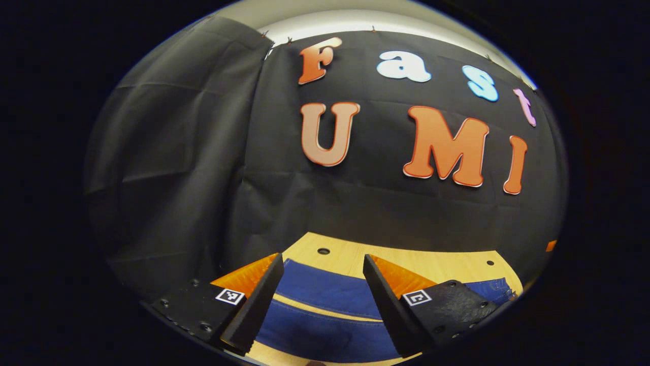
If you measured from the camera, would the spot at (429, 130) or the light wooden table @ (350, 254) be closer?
The spot at (429, 130).
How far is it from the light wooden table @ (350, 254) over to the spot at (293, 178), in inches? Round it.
21 in.
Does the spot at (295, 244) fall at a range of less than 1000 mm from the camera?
Yes.
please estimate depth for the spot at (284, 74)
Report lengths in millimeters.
714 mm.
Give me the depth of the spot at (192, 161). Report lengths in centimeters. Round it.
58 cm.
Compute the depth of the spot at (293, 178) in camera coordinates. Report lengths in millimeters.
863 mm.
